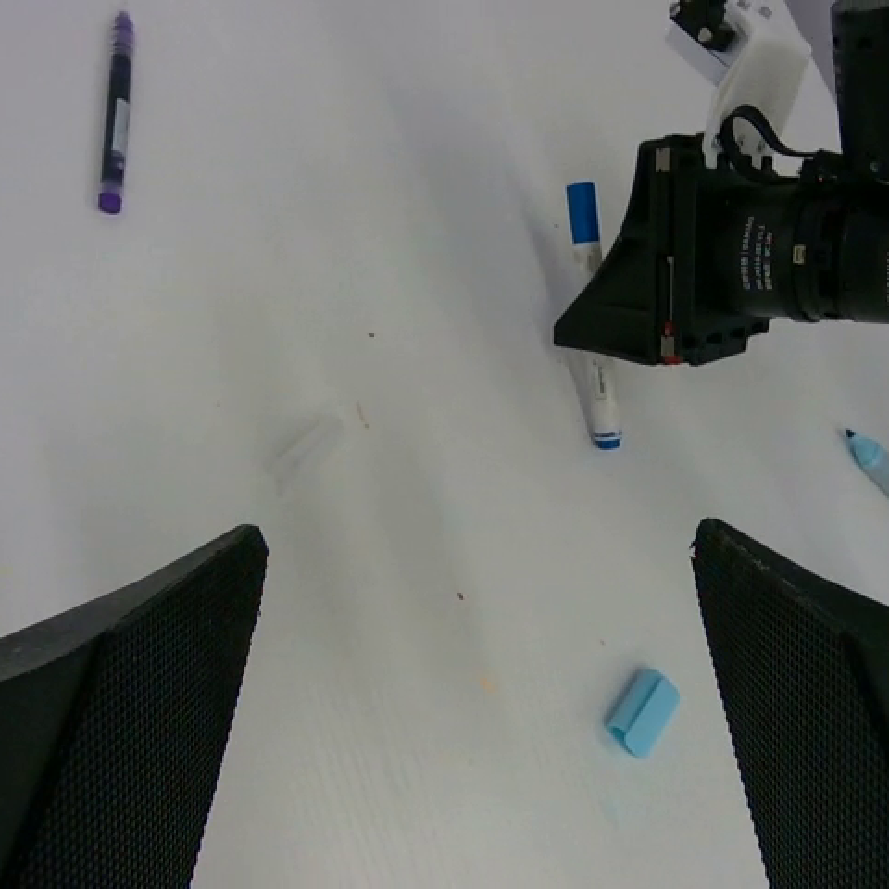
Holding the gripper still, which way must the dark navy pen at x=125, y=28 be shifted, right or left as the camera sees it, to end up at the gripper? right
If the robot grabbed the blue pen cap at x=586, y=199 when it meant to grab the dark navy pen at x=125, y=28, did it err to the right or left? right
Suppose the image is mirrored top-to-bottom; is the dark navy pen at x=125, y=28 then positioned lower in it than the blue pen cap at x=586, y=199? yes
